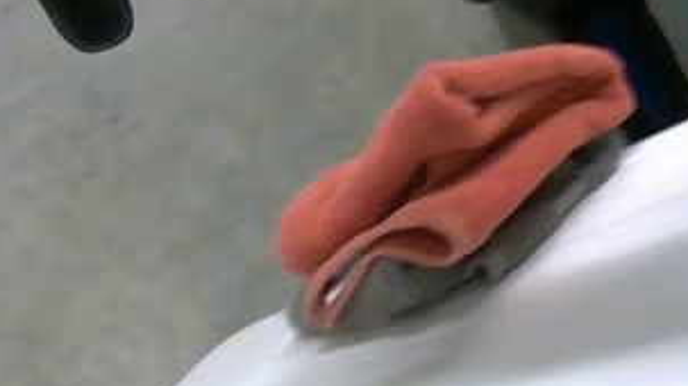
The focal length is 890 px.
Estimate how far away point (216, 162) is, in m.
1.003
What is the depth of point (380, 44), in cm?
133.7
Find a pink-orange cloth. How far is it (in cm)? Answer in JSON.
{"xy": [480, 128], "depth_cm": 51.0}
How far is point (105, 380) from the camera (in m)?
0.805
